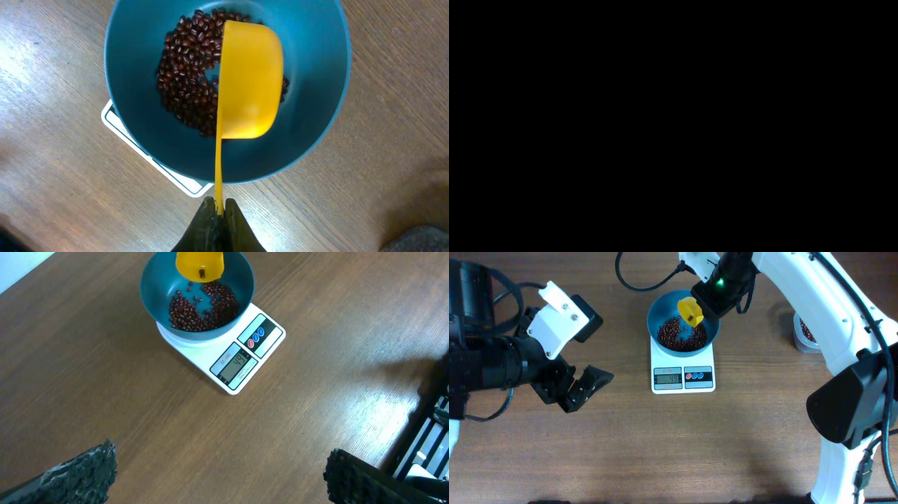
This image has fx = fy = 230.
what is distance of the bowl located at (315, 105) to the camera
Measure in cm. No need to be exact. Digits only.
18
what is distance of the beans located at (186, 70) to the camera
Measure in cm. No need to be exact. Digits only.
21
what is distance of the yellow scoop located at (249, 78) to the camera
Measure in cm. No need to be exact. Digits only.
10
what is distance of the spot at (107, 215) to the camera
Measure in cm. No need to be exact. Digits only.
31
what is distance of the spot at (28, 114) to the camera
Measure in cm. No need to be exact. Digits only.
29
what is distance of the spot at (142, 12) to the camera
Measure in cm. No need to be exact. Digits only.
17
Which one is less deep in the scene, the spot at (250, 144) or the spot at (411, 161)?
spot at (250, 144)
